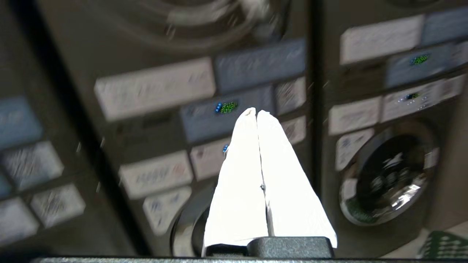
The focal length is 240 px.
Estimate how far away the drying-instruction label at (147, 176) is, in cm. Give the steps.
Real span ≈ 19.5 cm
Edges: (123, 183), (190, 166)
Span in pixels = √((190 − 123)² + (183 − 166)²) = 69 px
Distance = focal length × real span ÷ span in pixels = 240 × 19.5 ÷ 69 = 67.8 cm
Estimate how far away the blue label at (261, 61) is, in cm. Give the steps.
Real span ≈ 9.7 cm
Edges: (258, 49), (266, 82)
Span in pixels = √((266 − 258)² + (82 − 49)²) = 34 px
Distance = focal length × real span ÷ span in pixels = 240 × 9.7 ÷ 34 = 68.5 cm
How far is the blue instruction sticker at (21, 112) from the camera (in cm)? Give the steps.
Real span ≈ 11.2 cm
Edges: (21, 96), (21, 143)
Span in pixels = 143 − 96 = 47 px
Distance = focal length × real span ÷ span in pixels = 240 × 11.2 ÷ 47 = 57.2 cm
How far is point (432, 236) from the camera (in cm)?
105.1
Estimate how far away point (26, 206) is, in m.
0.617
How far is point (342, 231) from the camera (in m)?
1.115
